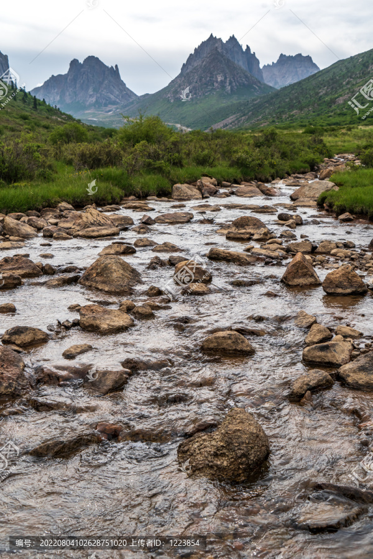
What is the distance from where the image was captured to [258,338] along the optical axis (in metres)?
6.47

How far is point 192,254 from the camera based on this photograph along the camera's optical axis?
1150cm

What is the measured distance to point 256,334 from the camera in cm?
657

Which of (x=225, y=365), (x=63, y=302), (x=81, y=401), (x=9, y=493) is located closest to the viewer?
(x=9, y=493)

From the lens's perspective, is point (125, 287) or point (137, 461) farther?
point (125, 287)

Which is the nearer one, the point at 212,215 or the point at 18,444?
the point at 18,444

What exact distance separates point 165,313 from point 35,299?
2727 millimetres

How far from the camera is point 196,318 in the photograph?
7.22 meters

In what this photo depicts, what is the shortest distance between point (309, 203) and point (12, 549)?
19692mm

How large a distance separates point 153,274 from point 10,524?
699 centimetres

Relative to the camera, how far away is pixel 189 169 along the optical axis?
1026 inches

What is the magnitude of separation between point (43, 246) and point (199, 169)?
16881mm

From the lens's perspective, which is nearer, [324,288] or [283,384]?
[283,384]

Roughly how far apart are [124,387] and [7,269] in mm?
5698

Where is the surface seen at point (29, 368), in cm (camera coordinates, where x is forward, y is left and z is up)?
(528, 205, -117)

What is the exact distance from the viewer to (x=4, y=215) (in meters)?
14.9

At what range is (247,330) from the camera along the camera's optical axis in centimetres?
659

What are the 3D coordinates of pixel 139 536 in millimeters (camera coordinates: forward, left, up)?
(2963, 345, -1893)

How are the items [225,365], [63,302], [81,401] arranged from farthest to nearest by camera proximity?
[63,302] > [225,365] > [81,401]

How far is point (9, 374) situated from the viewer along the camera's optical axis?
481 centimetres

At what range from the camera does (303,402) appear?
4.67 m

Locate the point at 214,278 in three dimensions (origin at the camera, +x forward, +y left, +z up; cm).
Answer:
(962, -66, 2)

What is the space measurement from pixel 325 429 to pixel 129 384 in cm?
236
